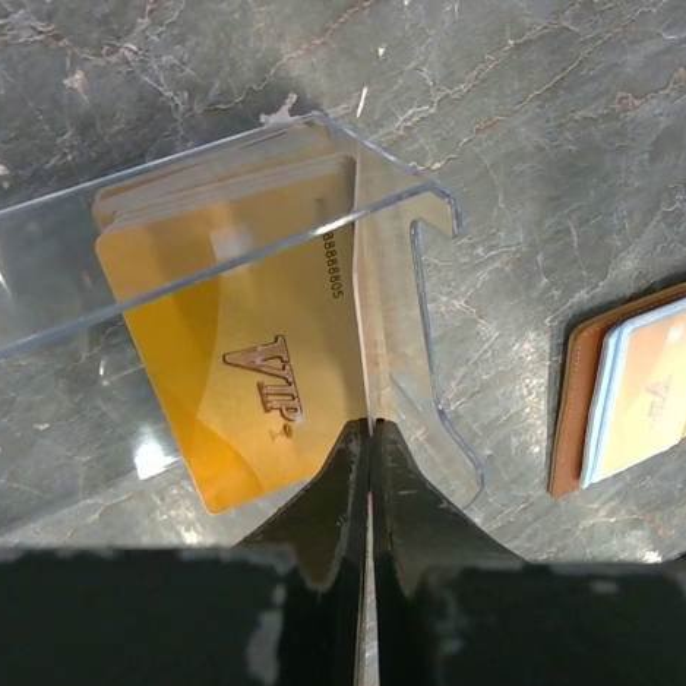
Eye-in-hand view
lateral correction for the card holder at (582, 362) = right
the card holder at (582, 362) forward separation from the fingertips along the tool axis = 7.7 centimeters
